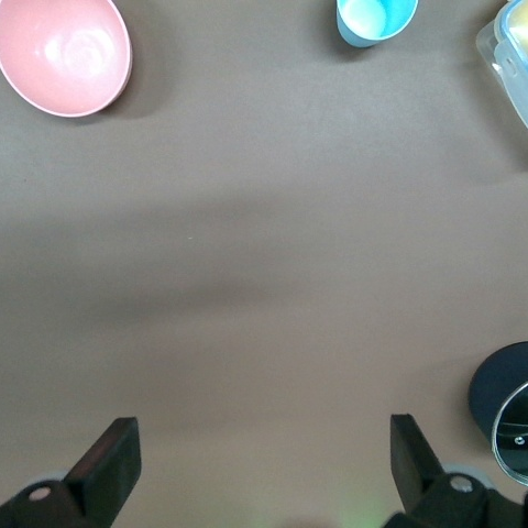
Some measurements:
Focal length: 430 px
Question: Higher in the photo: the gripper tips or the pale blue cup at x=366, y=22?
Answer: The pale blue cup at x=366, y=22.

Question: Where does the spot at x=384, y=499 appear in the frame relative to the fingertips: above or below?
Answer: Below.

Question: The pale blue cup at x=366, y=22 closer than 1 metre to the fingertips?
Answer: Yep.

